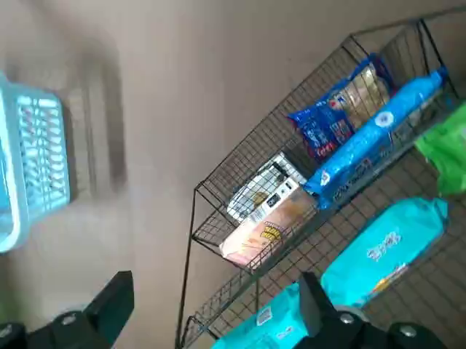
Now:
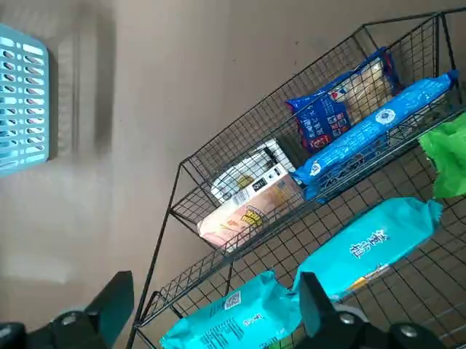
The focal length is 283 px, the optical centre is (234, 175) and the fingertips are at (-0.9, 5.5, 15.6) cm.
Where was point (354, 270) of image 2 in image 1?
[374, 273]
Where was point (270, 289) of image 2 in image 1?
[298, 300]
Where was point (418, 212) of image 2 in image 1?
[425, 211]
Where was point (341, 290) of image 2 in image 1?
[365, 294]
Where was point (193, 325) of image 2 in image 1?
[229, 344]
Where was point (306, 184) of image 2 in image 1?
[318, 194]
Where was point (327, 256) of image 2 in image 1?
[346, 262]
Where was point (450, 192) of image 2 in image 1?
[454, 187]
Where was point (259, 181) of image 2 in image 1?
[273, 197]
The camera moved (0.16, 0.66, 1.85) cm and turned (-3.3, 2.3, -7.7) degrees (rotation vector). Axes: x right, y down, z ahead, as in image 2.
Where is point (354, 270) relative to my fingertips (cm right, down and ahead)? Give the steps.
Match in image 1: (374, 273)
Lens distortion: small
With the camera's turn undone = (374, 273) rotated by (3.3, -2.3, 7.7) degrees = (345, 270)
Shift in x = 345 - 354 = -9 px, too small to triangulate
Depth ≈ 19.3 cm
Right of the camera ≈ 8.3 cm
Down from the camera ≈ 6.6 cm
From the fingertips = (right, down, depth) - fingertips = (8.3, 6.6, 19.3) - (-0.9, 5.5, 15.6) = (9.2, 1.1, 3.7) cm
If I closed now, would that point be between the fingertips? no
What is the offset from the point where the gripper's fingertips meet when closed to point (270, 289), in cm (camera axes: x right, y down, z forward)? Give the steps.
Match in image 1: (298, 300)
Lens distortion: small
With the camera's turn undone = (298, 300) rotated by (3.3, -2.3, 7.7) degrees = (269, 287)
Shift in y = 287 - 289 = -2 px, too small to triangulate
Depth ≈ 23.3 cm
Right of the camera = (x - centre x) × depth / focal length = (270 - 234) × 23.3 / 283 = 3.0 cm
Down from the camera = (y - centre y) × depth / focal length = (289 - 175) × 23.3 / 283 = 9.4 cm
From the fingertips = (right, down, depth) - fingertips = (3.0, 9.4, 23.3) - (-0.9, 5.5, 15.6) = (3.9, 3.9, 7.7) cm
If I closed now, would that point be between the fingertips? no
